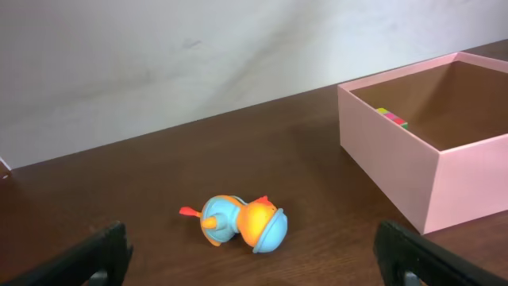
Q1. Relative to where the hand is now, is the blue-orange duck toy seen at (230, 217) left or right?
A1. Left

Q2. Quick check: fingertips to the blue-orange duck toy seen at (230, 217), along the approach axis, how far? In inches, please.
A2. 5.6 inches

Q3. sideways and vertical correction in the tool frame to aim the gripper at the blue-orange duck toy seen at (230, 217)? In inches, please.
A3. 1.0 inches left, 4.7 inches down

